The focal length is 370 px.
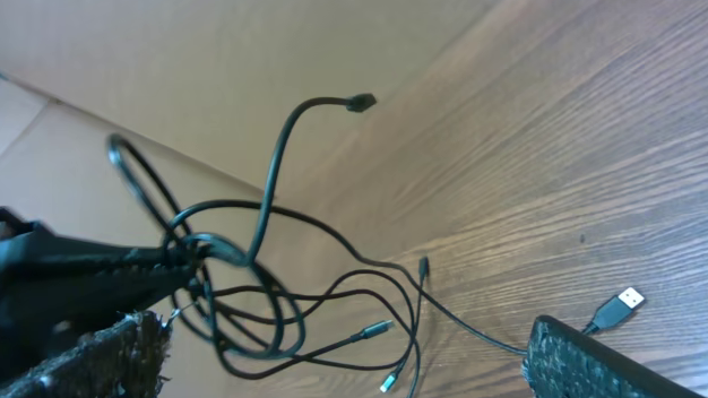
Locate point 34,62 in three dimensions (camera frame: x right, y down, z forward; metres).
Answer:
(-0.716, -0.306, 0.812)

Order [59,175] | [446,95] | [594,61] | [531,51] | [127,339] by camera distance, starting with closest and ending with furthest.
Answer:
[127,339] < [594,61] < [531,51] < [446,95] < [59,175]

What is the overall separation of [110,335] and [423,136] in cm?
59.2

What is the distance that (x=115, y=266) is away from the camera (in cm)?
19.9

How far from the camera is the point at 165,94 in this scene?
2.782 ft

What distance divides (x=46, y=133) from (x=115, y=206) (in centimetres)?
24.1

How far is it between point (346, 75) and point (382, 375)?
560 mm

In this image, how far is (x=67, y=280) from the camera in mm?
185

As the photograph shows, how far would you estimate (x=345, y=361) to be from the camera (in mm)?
576

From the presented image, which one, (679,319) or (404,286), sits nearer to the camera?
(679,319)

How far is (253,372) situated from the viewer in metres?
0.846

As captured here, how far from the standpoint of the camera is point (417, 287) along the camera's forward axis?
1.638ft

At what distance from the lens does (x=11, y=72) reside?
33.45 inches

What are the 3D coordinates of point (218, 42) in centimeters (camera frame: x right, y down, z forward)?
(-26.5, -30.8, 71.6)

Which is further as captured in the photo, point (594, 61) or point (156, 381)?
point (594, 61)

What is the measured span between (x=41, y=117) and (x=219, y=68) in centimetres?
53.1

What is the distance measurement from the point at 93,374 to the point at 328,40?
0.704 m

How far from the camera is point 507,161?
1.492 feet

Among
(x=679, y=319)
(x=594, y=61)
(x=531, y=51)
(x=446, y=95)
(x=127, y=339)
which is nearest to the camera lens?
(x=127, y=339)

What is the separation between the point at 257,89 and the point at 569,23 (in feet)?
1.969

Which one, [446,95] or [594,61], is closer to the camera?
[594,61]

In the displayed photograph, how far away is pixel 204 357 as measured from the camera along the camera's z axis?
3.088ft

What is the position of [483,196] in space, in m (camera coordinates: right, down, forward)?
(0.164, -0.004, 0.465)
